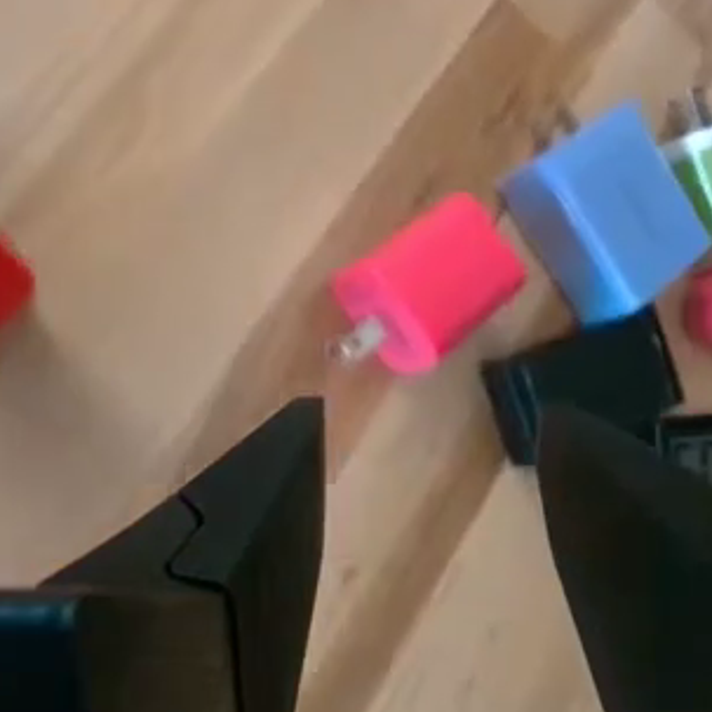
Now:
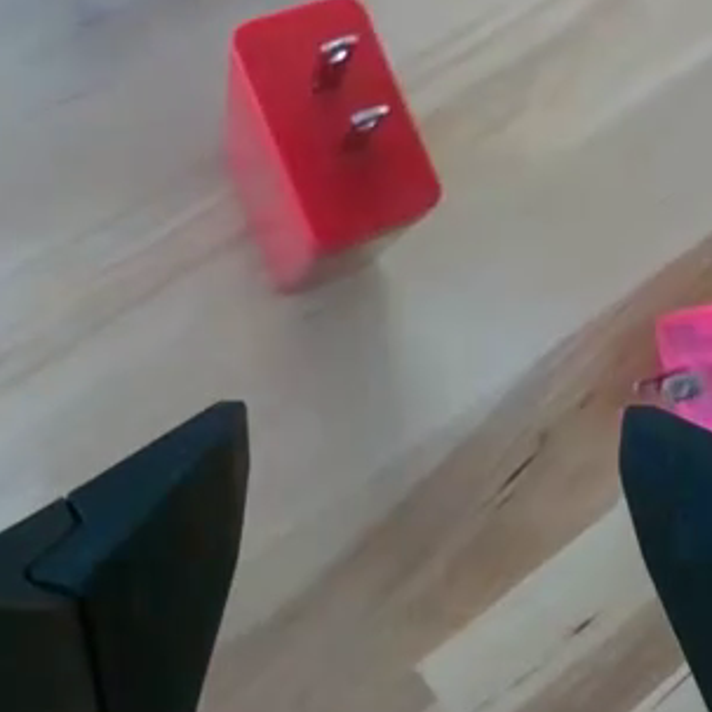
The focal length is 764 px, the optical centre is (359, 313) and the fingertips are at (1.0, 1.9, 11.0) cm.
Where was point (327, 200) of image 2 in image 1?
out of view
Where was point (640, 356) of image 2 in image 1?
[327, 314]
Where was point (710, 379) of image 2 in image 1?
[384, 322]
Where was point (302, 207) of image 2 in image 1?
out of view
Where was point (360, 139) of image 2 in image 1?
out of view
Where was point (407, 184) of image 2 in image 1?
out of view
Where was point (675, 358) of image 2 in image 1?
[355, 308]
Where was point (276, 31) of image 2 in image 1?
out of view
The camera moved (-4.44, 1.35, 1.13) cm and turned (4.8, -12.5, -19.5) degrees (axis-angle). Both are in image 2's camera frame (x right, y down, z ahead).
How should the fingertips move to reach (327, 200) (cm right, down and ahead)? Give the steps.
In image 1: out of view, so can't triangulate
Depth by eye ≈ 15.3 cm
Right of the camera = (x - centre x) · depth / focal length = (327 - 359) · 15.3 / 764 = -0.6 cm
Down from the camera = (y - centre y) · depth / focal length = (200 - 313) · 15.3 / 764 = -2.3 cm
From the fingertips = (right, down, depth) - fingertips = (-0.6, -2.3, 15.3) - (1.0, 1.9, 11.0) = (-1.6, -4.2, 4.3) cm
Between the fingers? no
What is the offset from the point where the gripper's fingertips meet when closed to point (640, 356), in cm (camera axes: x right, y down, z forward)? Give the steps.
In image 1: (327, 314)
Lens distortion: small
With the camera's turn undone = (327, 314) rotated by (-4.8, 12.5, 19.5) degrees = (483, 395)
Parallax in x = 483 - 640 = -157 px
Pixels from centre = 483 - 359 = 124 px
Depth = (focal length · move right - pixels from centre · move ahead) / parallax = (764 · (-4.44) - 124 · 1.13) / (-157) = (-3392.16 - 140.12) / (-157) = -3532.28 / (-157) = 22.5 cm
Right of the camera = (x - centre x) · depth / focal length = (640 - 359) · 22.5 / 764 = 8.3 cm
Down from the camera = (y - centre y) · depth / focal length = (356 - 313) · 22.5 / 764 = 1.3 cm
From the fingertips = (right, down, depth) - fingertips = (8.3, 1.3, 22.5) - (1.0, 1.9, 11.0) = (7.3, -0.6, 11.5) cm
Between the fingers? no
